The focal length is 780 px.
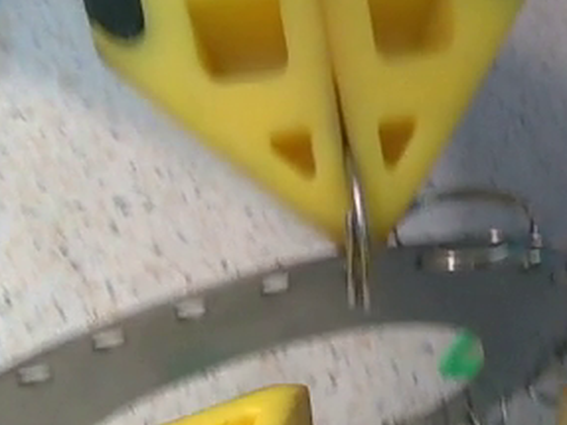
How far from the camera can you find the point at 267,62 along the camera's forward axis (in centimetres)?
9.7

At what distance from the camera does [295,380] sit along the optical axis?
28.3cm

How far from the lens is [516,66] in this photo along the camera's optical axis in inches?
14.38

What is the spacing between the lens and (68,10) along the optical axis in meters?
0.35

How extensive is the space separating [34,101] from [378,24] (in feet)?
0.86

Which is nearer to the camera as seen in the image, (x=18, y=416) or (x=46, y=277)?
(x=18, y=416)

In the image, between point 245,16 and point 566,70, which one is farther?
point 566,70

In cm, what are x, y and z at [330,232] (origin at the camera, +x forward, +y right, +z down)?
(9.6, 0.6, 0.2)

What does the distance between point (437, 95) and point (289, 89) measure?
18 millimetres

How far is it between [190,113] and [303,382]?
0.673 ft

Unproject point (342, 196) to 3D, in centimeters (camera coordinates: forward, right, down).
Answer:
(9.4, 0.7, -0.2)

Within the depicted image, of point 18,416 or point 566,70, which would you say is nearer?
point 18,416

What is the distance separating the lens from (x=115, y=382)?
0.412 feet

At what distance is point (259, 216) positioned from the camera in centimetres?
31.2

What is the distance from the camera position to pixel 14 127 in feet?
1.06

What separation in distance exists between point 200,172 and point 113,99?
0.164 ft

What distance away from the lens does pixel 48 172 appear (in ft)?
1.03
